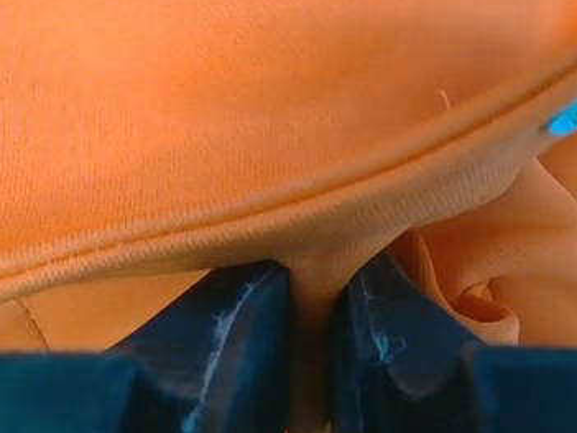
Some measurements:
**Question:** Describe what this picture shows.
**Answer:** A close-up of orange fabric with a stitched edge, with a dark two-fingered gripper at the bottom pinching part of it.

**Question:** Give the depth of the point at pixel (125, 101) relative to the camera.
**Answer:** About 11.2 cm.

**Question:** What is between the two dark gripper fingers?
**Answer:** A fold of the fabric is between the two fingers.

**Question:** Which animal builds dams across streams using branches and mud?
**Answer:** The beaver

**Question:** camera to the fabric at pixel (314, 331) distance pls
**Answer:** About 11.4 cm.

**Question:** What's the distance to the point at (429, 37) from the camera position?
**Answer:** About 11.0 cm.

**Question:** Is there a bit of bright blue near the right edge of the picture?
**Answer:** Yes, there is.

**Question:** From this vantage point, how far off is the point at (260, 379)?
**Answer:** About 8.5 cm.

